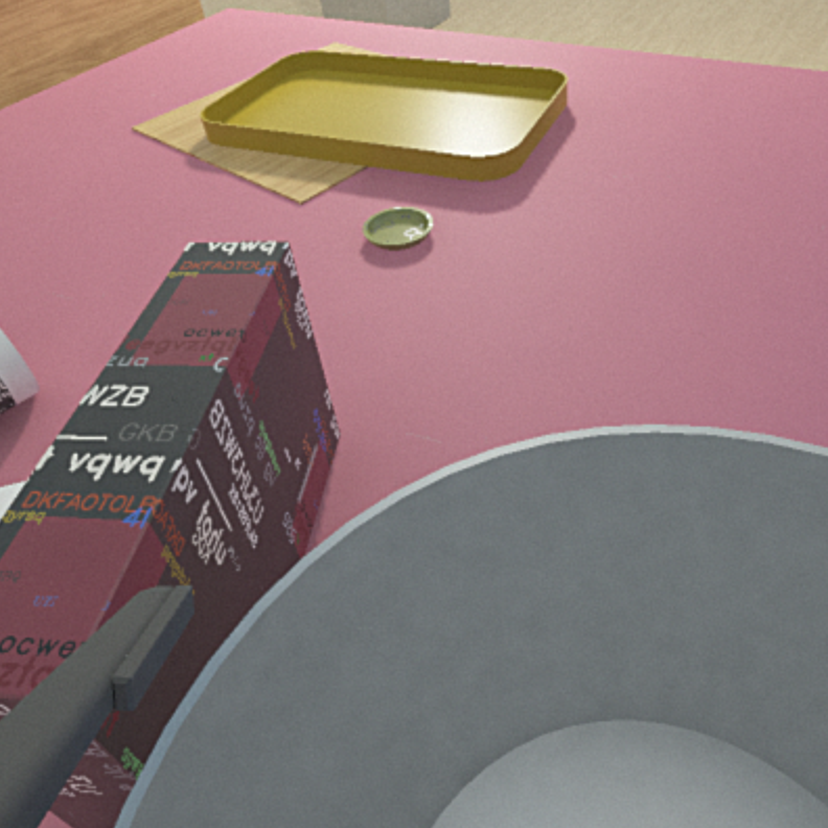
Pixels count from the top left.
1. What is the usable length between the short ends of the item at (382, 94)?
about 12.5 inches
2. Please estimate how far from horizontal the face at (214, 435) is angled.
about 90 degrees
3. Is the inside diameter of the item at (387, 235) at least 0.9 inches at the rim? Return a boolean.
true
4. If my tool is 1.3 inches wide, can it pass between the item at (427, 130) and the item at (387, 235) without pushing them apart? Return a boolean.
true
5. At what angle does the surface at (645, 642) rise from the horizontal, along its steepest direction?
about 65 degrees
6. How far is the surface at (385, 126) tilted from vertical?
about 90 degrees
